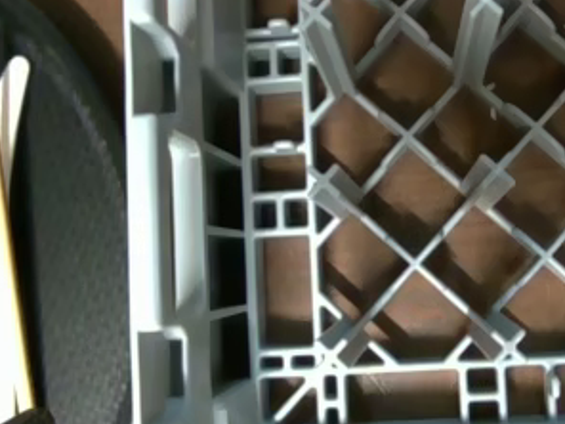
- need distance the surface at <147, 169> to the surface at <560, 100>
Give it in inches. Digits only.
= 6.6
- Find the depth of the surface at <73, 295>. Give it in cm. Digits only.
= 30.3
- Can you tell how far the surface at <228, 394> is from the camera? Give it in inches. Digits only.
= 9.5
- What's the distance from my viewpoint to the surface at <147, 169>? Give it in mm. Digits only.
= 197
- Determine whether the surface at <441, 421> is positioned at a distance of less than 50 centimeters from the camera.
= yep
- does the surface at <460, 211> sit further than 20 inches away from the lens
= nope
